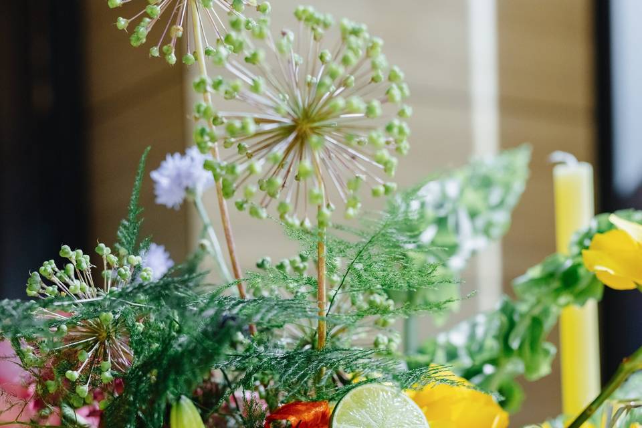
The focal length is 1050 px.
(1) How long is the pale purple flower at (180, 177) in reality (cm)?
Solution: 4.0 cm
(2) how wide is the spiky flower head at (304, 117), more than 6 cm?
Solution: yes
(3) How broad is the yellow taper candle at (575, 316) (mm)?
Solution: 22 mm
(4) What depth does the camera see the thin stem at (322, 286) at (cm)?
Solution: 49.5 cm
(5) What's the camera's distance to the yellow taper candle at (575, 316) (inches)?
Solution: 28.3 in
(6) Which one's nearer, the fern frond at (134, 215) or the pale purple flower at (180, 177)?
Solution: the fern frond
